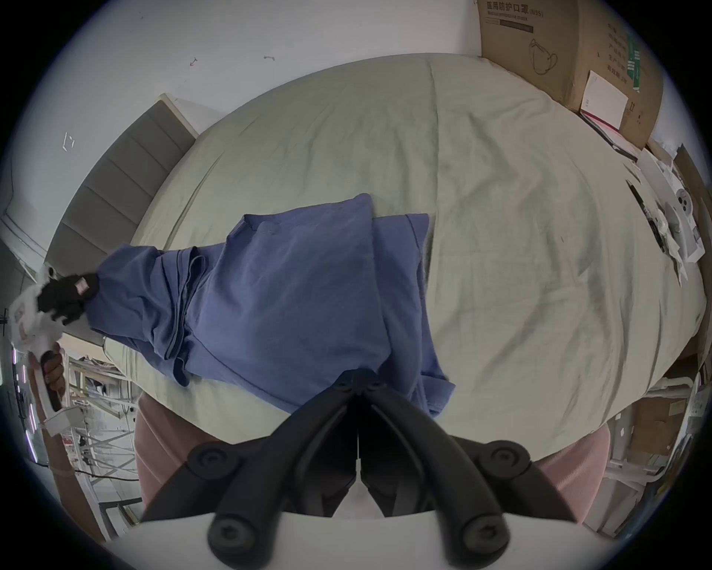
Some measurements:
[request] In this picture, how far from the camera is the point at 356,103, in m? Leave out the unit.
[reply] 0.31
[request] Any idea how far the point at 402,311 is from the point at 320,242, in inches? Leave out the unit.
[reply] 3
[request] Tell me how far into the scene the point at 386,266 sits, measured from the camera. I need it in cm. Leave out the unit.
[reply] 15
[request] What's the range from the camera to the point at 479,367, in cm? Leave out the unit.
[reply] 13
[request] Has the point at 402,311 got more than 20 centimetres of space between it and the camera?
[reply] No
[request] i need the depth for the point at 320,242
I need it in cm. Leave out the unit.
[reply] 17
